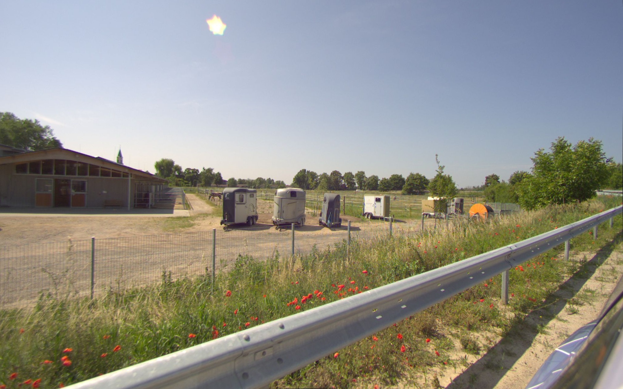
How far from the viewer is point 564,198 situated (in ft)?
60.8

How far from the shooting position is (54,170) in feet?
125

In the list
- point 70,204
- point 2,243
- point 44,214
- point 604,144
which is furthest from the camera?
point 70,204

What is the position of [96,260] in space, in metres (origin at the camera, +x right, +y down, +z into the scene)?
(-7.94, 2.52, 12.11)

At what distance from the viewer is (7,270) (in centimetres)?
1038

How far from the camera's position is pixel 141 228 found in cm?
2127

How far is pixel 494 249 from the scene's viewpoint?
7085mm

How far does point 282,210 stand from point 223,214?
4.09 metres

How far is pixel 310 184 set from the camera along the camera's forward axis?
30.9m

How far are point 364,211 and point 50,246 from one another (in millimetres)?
28572

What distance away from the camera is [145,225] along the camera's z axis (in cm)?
2237

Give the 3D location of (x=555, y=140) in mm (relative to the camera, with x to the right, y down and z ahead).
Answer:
(15271, -2981, 19808)

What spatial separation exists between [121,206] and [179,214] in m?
7.76

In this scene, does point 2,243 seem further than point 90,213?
No

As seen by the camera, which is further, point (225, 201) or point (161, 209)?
point (161, 209)

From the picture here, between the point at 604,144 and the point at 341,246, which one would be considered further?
the point at 604,144

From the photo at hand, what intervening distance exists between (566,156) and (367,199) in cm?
1949

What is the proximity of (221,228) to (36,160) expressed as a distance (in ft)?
62.6

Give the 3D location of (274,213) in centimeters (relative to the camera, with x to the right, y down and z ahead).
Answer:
(-241, 161, 2361)

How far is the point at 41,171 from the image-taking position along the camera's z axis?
37.8 meters

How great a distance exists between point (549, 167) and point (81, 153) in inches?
1457

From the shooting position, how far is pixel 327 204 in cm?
2462

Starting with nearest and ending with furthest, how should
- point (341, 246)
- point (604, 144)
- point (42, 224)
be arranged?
point (341, 246) → point (604, 144) → point (42, 224)
